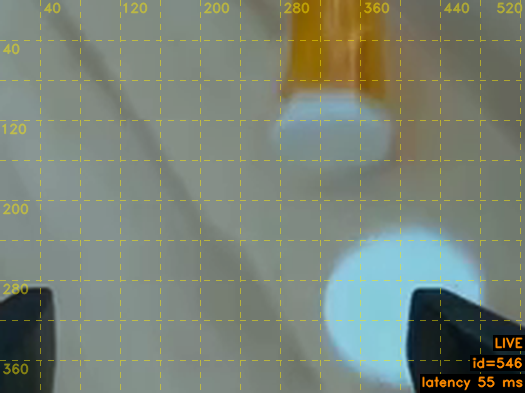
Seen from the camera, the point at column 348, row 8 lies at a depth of 32.8 centimetres.
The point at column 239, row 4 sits 39.5 centimetres from the camera.
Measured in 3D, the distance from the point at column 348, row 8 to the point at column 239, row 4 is 8.2 centimetres.
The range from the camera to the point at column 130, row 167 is 38.2 centimetres.
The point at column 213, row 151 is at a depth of 36.8 centimetres.
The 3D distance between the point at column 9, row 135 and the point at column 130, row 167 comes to 8.1 centimetres.
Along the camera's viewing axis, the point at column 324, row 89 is 30.6 centimetres out.
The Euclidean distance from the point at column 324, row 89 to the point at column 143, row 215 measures 10.9 centimetres.
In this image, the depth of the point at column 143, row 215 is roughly 37.0 centimetres.
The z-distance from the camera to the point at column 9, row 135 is 42.0 centimetres.
